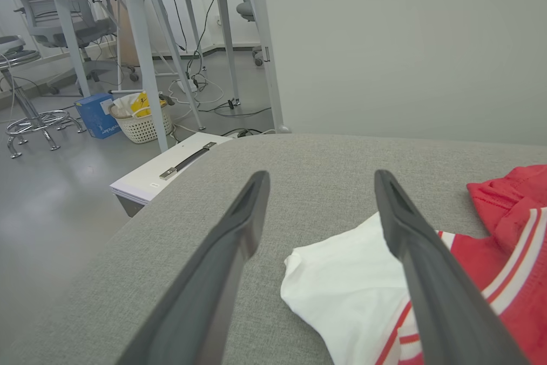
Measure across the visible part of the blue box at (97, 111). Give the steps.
Physical size ≈ 21.6 cm
Opposite edges: (92, 96), (106, 136)
Size in pixels = √((106 − 92)² + (136 − 96)²) = 42 px
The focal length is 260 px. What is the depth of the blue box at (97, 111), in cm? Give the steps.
Depth = focal length × physical size ÷ size in pixels = 260 × 21.6 ÷ 42 = 133.7 cm
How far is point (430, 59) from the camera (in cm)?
54.4
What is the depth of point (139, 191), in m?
0.677
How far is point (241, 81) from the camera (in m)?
2.077
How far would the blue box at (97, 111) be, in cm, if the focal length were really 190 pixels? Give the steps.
Depth = focal length × physical size ÷ size in pixels = 190 × 21.6 ÷ 42 = 97.7 cm
